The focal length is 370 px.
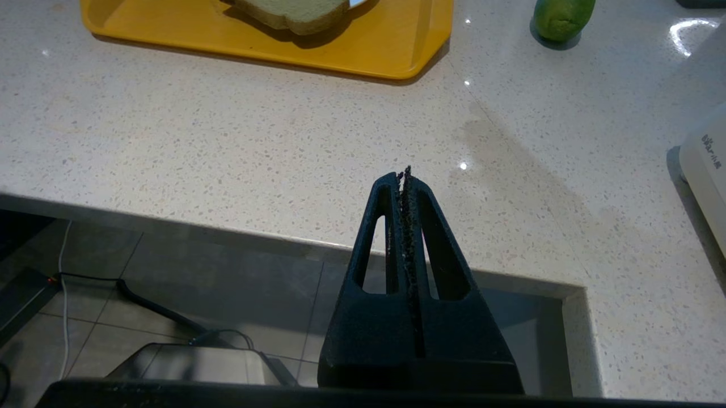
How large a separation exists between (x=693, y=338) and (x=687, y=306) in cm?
2.4

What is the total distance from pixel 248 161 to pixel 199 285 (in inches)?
37.50

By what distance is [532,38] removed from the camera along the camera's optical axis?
451 mm

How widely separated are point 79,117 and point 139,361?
656mm

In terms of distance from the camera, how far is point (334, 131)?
34.5 centimetres

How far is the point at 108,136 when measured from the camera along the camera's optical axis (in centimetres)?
32.9

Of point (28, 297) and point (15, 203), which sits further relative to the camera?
point (28, 297)

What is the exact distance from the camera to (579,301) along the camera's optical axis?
0.29 metres

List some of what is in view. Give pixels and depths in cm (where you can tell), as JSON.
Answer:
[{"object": "tray", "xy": [363, 51], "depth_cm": 40.5}, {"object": "lime", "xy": [561, 17], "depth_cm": 41.1}, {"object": "bread", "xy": [292, 12]}]

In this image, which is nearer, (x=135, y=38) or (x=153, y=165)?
(x=153, y=165)

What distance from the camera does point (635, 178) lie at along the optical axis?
345 millimetres

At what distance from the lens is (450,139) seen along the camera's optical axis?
0.36 m

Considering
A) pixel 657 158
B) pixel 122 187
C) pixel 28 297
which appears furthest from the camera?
pixel 28 297

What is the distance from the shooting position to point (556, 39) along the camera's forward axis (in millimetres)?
434

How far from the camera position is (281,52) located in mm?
399

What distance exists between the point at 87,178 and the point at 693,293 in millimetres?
509

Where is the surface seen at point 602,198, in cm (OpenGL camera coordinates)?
(21.9, 0.6, -33.2)

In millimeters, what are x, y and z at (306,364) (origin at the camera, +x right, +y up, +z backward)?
(-163, -452, -1023)
